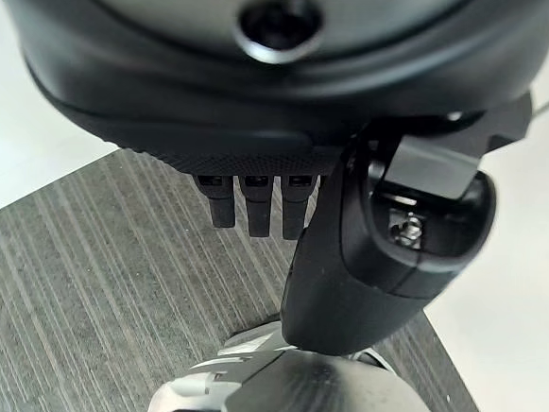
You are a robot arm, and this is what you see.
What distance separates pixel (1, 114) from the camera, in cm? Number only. 47.6
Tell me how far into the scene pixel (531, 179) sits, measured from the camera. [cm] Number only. 25.1
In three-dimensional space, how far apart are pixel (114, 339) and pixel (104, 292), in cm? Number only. 9.3
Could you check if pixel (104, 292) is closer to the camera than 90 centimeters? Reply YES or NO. YES
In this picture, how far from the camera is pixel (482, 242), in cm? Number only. 5.4
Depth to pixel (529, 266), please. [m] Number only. 0.290
